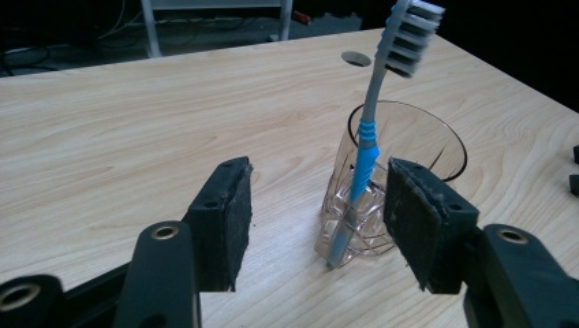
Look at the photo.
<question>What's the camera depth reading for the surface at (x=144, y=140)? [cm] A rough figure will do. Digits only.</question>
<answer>29</answer>
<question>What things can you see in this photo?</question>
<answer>There is a toothbrush in a clear cup on a table, with black gripper fingers in front.</answer>
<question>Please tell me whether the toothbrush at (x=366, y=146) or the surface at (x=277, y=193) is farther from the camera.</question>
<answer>surface at (x=277, y=193)</answer>
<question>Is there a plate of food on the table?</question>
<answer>No, there is no plate of food on the table.</answer>
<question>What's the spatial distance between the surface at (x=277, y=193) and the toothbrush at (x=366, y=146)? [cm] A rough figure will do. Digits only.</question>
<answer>13</answer>
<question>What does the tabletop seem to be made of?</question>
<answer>It seems to be made of light-coloured wood or a wood-look laminate.</answer>
